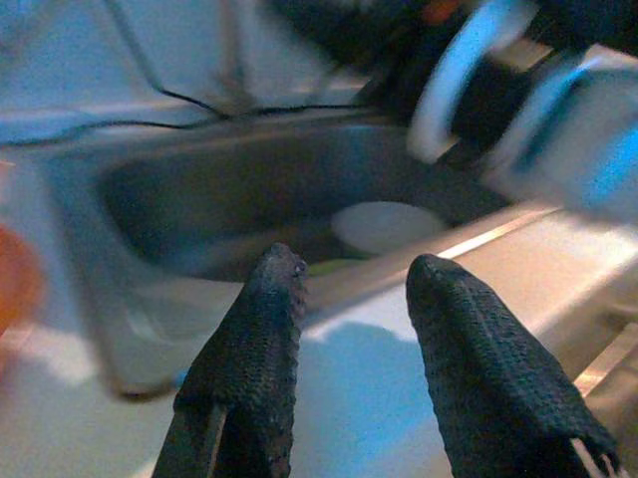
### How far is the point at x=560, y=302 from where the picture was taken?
240 mm

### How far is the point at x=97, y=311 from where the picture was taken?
212 mm

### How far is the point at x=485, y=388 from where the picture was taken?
61 mm

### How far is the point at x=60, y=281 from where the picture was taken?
234 mm

